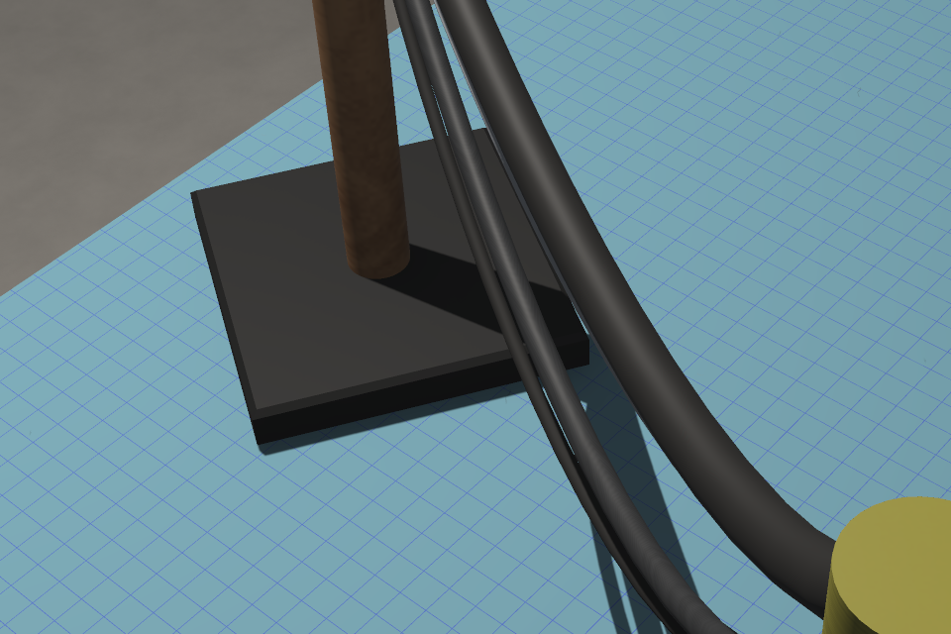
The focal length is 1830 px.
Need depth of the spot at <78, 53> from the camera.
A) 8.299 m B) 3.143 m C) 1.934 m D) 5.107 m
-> C) 1.934 m
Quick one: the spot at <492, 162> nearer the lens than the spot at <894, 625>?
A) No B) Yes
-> A) No
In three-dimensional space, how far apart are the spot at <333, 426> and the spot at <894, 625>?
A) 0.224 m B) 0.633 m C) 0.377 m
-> C) 0.377 m
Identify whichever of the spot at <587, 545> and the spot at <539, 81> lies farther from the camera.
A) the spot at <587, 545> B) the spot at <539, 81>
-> B) the spot at <539, 81>
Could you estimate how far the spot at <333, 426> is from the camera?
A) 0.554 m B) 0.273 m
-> A) 0.554 m
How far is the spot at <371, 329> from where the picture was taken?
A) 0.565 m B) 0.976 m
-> A) 0.565 m
